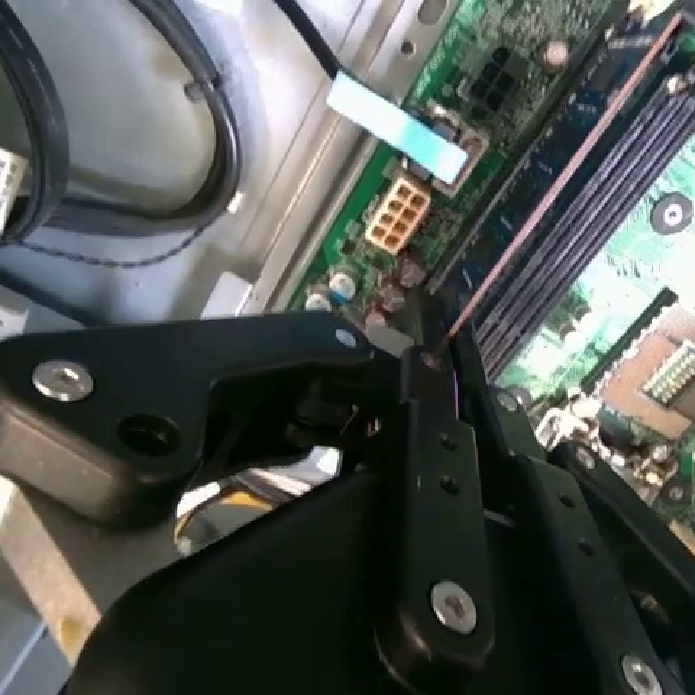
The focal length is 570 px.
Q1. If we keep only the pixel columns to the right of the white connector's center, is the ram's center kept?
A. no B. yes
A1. B. yes

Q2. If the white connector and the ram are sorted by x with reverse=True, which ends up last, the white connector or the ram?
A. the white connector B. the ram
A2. A. the white connector

